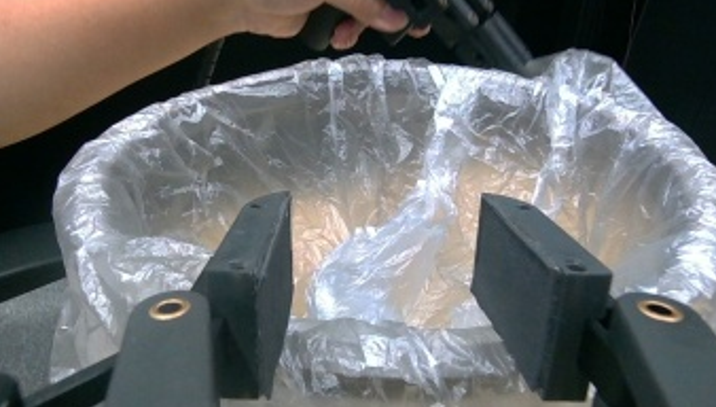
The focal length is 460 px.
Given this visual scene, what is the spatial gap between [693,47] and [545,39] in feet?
1.46

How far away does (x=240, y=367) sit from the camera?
73mm

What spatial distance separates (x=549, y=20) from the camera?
5.383ft

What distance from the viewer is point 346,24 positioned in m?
0.33

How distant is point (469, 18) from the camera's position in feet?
0.87

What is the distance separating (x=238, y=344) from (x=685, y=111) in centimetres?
182.7

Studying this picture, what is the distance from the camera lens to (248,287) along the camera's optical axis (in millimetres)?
70

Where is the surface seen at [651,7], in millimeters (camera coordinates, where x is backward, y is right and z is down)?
(-1453, 919, -615)

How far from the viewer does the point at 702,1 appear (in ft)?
4.48

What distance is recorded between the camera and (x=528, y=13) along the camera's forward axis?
165.9 centimetres

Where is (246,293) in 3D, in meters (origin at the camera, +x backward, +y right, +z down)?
(-0.071, -0.017, 0.014)

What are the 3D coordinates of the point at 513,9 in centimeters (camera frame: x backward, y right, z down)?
(-165.6, 55.8, -69.7)

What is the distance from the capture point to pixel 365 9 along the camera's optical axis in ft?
0.90

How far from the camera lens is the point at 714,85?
1.43m

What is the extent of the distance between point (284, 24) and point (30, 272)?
12.01 inches
